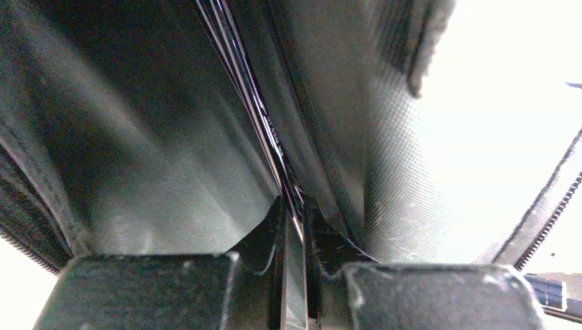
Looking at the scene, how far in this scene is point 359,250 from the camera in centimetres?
8.1

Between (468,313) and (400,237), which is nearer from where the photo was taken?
(468,313)

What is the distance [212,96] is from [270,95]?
0.038m

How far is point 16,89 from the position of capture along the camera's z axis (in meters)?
0.124

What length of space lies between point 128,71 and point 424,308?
163mm

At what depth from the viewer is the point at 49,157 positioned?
0.136 meters

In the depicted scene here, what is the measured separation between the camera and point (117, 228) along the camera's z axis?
6.27 inches

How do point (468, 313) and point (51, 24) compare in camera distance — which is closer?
point (468, 313)

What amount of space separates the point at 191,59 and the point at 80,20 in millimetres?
48

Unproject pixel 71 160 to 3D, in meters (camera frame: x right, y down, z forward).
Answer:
(-0.110, -0.002, 0.144)

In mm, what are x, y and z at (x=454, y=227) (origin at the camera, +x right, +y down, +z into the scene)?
(61, 24, 113)

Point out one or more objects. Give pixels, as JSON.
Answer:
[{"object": "thin glossy black racket shaft", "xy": [250, 89]}]

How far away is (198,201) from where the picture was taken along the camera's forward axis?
0.181 m

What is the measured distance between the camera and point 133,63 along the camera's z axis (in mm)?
146

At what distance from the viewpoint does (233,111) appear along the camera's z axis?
0.544 feet

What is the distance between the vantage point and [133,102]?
15.4 centimetres

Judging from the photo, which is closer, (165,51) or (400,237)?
(400,237)

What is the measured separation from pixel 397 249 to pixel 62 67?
167 mm
